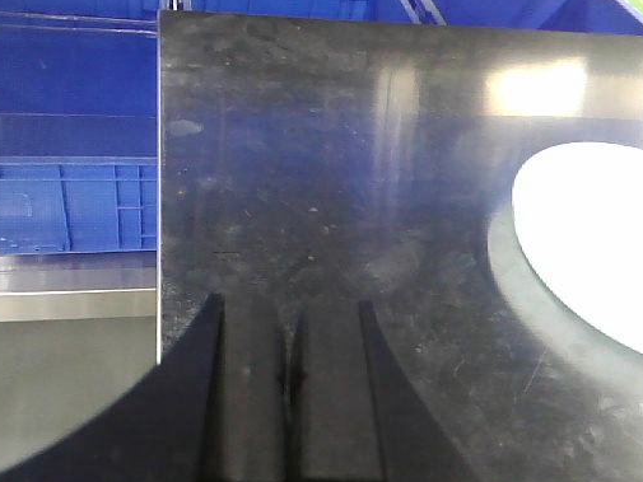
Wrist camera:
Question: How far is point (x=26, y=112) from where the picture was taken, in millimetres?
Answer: 1004 millimetres.

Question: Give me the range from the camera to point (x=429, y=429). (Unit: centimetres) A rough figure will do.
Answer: 8 centimetres.

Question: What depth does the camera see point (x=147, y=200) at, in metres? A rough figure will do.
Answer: 0.79 metres.

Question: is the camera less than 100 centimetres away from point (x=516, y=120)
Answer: Yep.

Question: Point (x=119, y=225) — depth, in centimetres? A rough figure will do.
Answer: 81 centimetres.

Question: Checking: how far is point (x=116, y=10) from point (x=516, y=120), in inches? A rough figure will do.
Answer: 45 inches.

